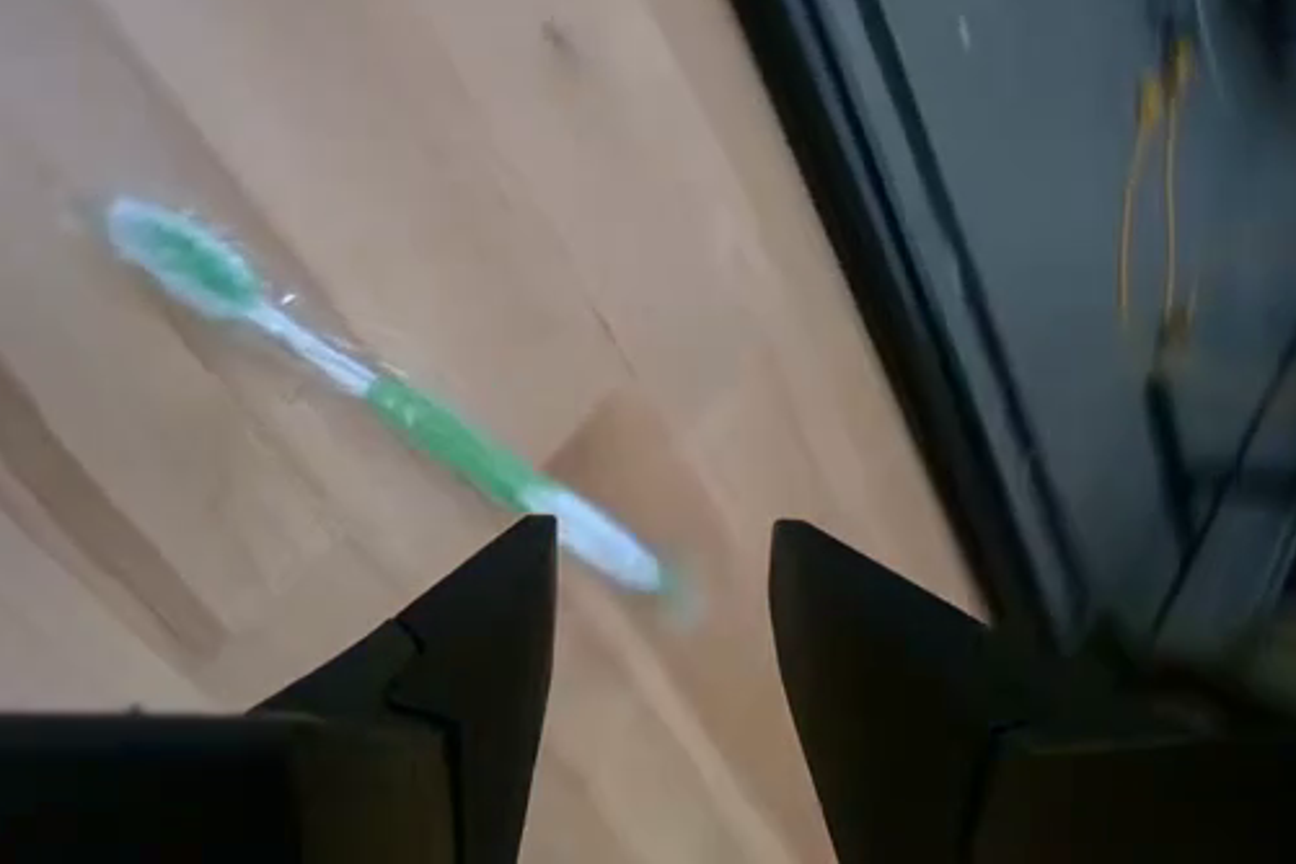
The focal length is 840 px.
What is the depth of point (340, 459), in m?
0.202
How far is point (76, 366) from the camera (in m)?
0.168
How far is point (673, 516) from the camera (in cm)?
27.0
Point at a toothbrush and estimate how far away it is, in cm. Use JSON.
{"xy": [164, 239], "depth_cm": 17.5}
